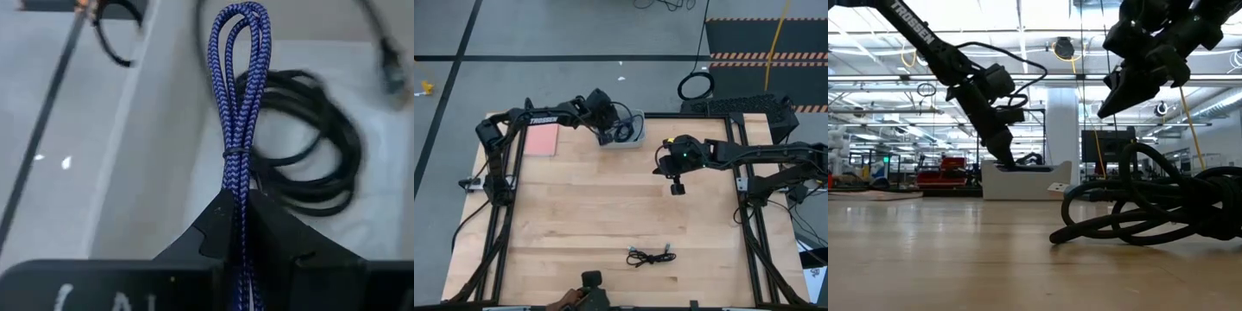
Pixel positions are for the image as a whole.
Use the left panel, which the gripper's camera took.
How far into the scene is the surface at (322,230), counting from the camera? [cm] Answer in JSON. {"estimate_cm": 15.3}
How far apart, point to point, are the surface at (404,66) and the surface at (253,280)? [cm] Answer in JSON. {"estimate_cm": 14.4}
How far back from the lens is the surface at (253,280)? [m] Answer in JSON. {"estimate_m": 0.093}
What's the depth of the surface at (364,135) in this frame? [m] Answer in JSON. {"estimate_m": 0.157}
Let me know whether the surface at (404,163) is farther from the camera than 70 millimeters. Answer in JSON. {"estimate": true}
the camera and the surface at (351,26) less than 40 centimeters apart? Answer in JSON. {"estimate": true}
